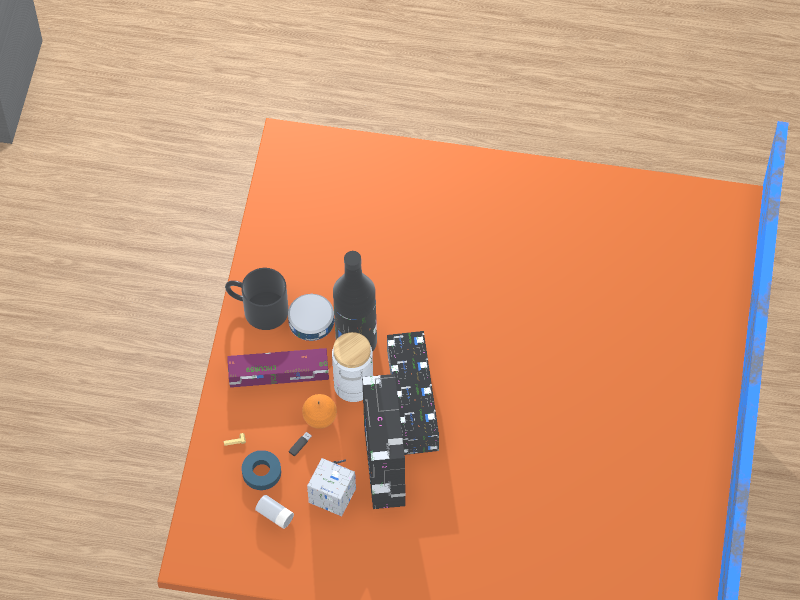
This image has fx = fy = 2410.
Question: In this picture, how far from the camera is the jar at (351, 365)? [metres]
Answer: 4.27

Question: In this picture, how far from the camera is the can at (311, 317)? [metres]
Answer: 4.44

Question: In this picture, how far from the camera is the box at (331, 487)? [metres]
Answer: 4.23

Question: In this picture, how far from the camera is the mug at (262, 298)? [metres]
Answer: 4.49

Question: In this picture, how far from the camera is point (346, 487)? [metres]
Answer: 4.23

